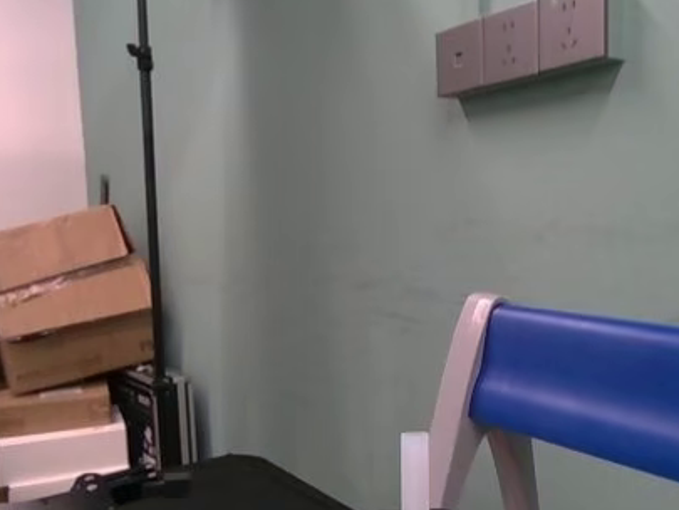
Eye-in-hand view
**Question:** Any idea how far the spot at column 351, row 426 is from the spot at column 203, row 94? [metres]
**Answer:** roughly 0.891 metres

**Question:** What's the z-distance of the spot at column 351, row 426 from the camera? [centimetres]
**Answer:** 119.8 centimetres, roughly.

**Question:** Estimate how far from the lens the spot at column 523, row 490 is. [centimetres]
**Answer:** 41.2 centimetres, roughly.

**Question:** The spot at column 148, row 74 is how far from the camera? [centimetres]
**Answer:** The depth is 115.9 centimetres.

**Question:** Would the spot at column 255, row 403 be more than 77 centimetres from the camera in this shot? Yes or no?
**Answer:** yes

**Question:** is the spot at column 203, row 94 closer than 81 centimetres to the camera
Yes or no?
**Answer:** no

